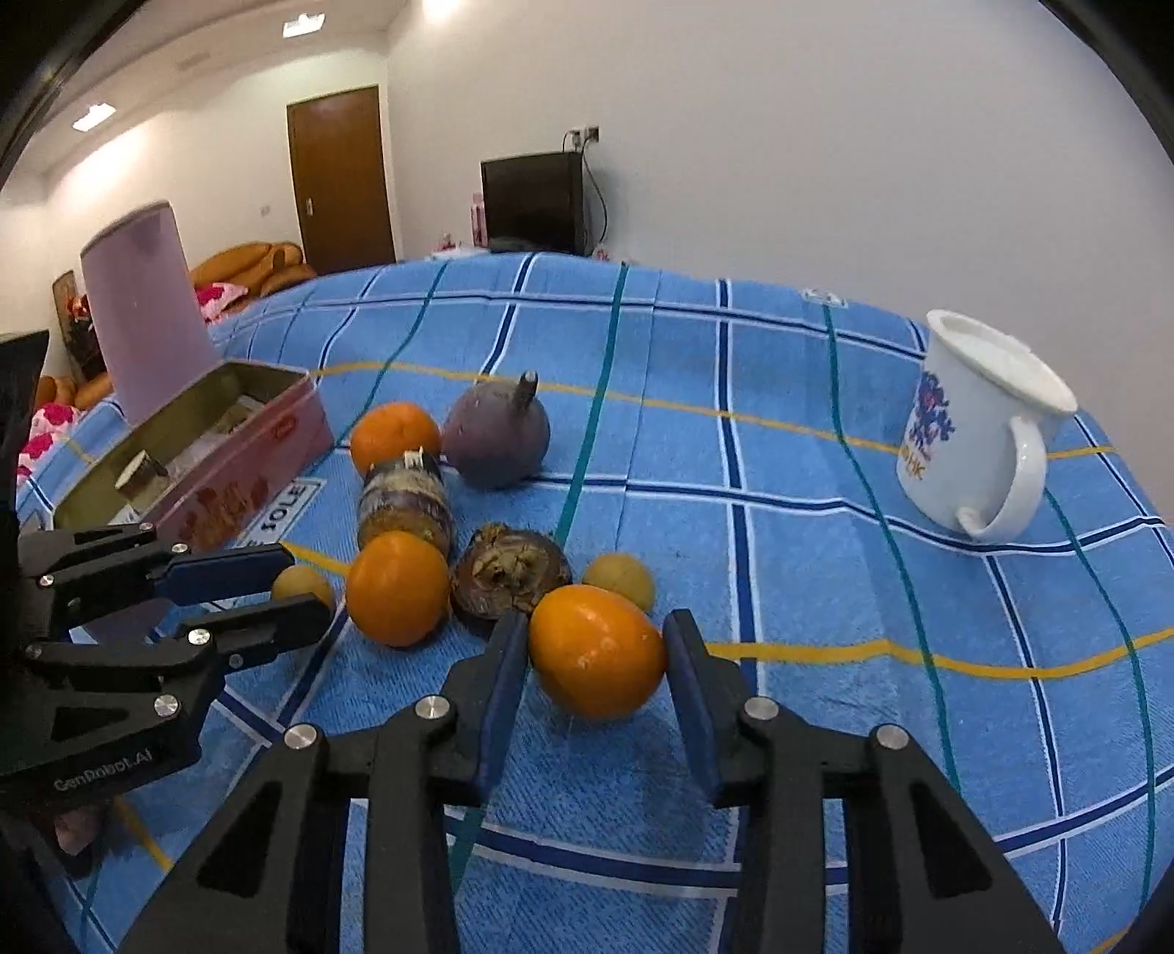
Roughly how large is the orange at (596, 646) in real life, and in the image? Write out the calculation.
Real size ≈ 3.2 cm
Opposite edges: (549, 695), (636, 607)
Apparent size = √((636 − 549)² + (695 − 607)²) = 124 px
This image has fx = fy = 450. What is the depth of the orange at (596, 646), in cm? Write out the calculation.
Distance = focal length × real size ÷ apparent size = 450 × 3.2 ÷ 124 = 11.6 cm
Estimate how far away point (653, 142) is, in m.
1.16
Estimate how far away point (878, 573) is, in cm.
15.8
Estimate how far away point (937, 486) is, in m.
0.18
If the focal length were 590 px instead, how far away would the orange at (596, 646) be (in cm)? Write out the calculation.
Distance = focal length × real size ÷ apparent size = 590 × 3.2 ÷ 124 = 15.2 cm
